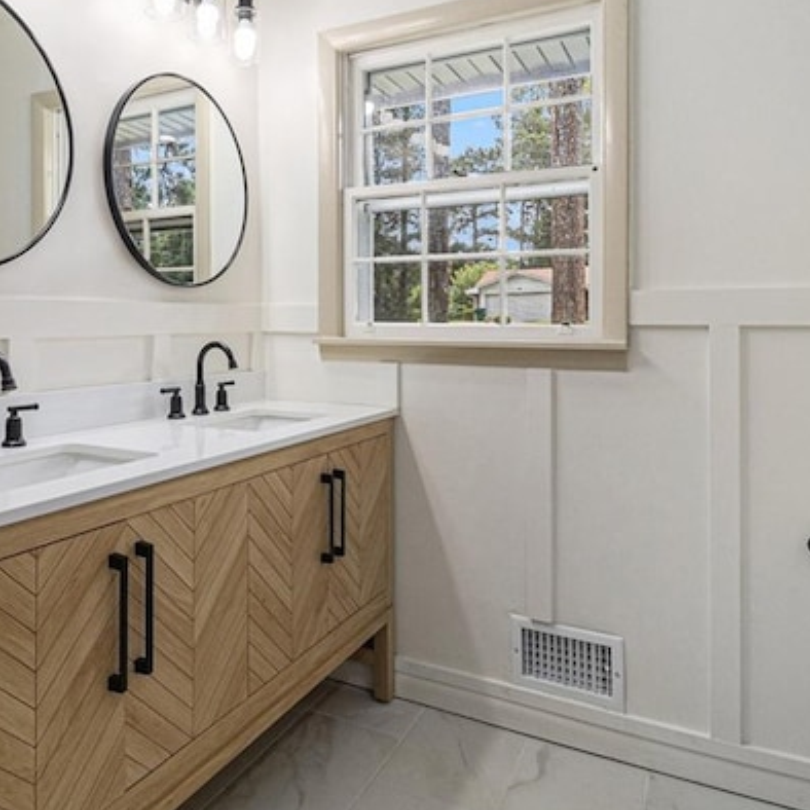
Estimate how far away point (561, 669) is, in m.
2.031
